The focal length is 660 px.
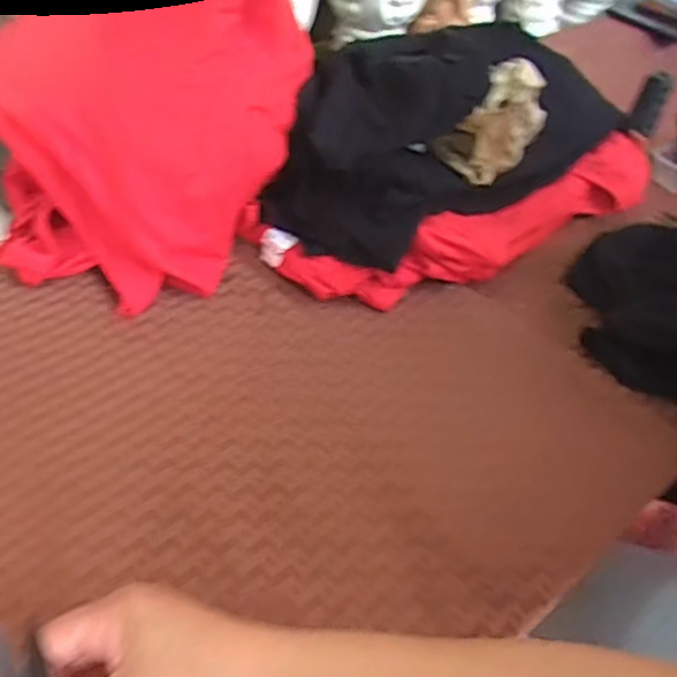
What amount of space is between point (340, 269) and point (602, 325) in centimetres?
24.4

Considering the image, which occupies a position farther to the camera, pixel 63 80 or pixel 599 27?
pixel 599 27

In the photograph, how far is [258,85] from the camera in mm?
590

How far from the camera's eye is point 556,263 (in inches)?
28.13

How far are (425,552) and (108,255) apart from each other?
1.168 feet

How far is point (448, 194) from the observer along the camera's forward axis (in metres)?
0.629

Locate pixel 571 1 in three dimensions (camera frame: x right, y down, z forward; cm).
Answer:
(43.3, -62.5, 122.5)

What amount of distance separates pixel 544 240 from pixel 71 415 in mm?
509

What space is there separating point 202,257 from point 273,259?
0.233 feet

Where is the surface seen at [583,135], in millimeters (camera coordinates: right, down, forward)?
(280, -233, 757)

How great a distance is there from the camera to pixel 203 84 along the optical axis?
1.807ft

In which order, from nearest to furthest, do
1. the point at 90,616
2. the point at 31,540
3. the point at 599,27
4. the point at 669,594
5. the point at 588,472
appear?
the point at 90,616, the point at 31,540, the point at 588,472, the point at 669,594, the point at 599,27

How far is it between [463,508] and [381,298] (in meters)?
0.222

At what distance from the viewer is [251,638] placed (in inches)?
11.36

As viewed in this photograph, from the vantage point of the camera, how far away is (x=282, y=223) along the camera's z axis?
24.49 inches

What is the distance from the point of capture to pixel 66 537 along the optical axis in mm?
429

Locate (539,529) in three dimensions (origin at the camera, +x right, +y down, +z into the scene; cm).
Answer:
(14.1, 13.3, 46.2)

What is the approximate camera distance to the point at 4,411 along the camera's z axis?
490mm

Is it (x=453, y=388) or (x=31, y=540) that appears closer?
(x=31, y=540)

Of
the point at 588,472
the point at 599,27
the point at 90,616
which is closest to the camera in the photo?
the point at 90,616

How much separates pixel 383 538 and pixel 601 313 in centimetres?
32.0

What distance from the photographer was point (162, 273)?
0.577 meters

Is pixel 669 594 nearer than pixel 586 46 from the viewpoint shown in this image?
Yes
